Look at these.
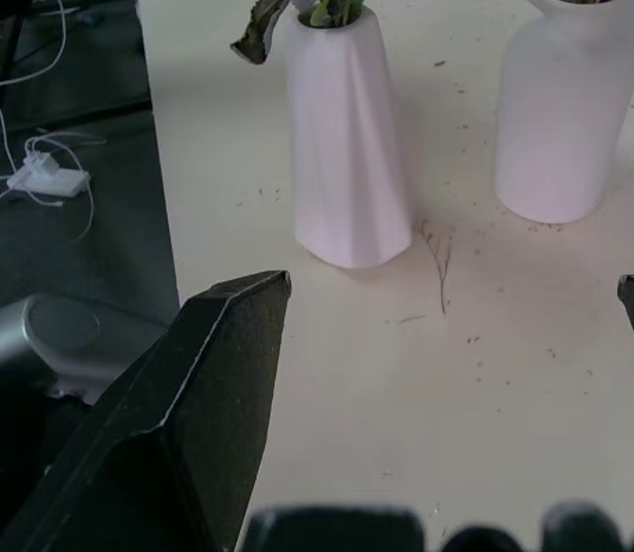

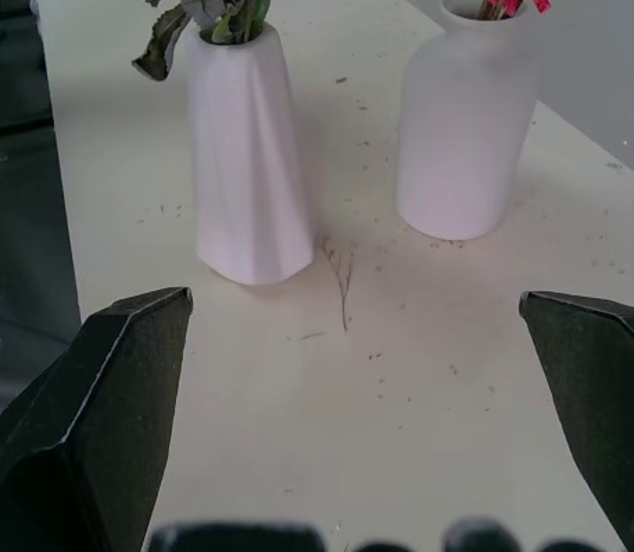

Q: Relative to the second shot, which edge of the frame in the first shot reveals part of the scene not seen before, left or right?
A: left
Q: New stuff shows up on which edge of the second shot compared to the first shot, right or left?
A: right
